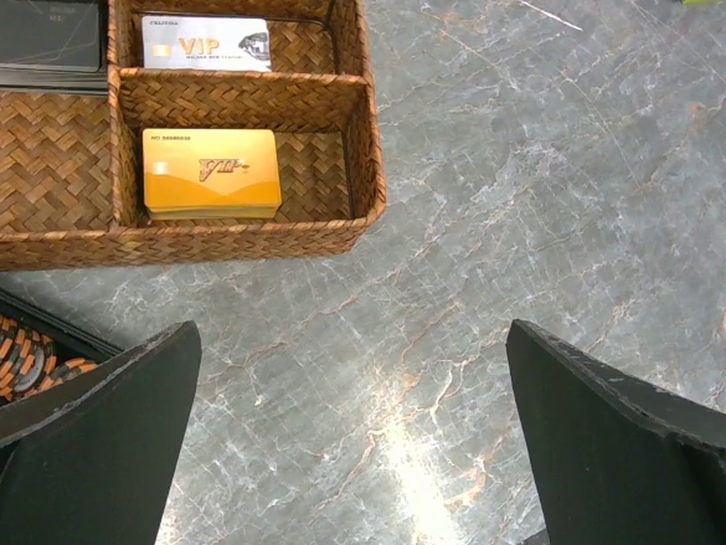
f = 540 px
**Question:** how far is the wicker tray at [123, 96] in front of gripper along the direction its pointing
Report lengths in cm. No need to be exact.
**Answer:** Estimated 20cm.

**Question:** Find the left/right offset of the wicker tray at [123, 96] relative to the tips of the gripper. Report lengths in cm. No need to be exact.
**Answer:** 14cm to the left to line up with the wicker tray at [123, 96].

